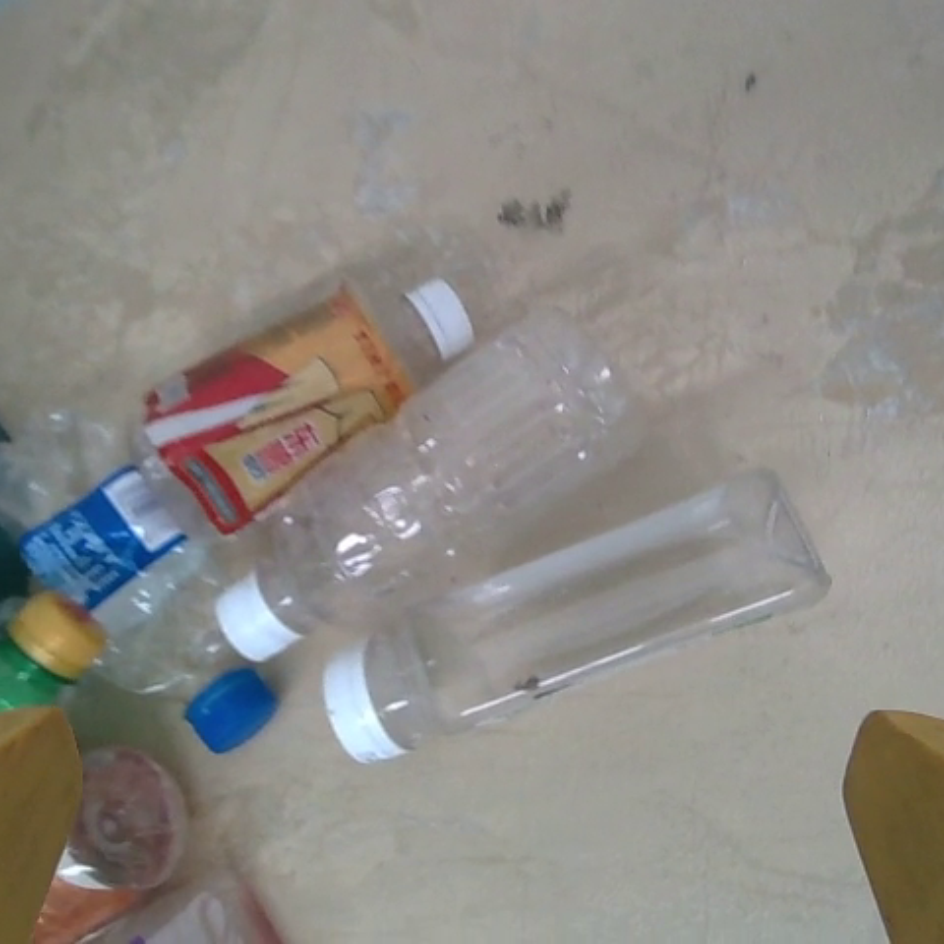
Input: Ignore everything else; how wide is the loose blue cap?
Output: ~3.1 centimeters
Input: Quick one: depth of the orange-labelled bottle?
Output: ~27.4 centimeters
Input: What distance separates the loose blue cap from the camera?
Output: ~28.7 centimeters
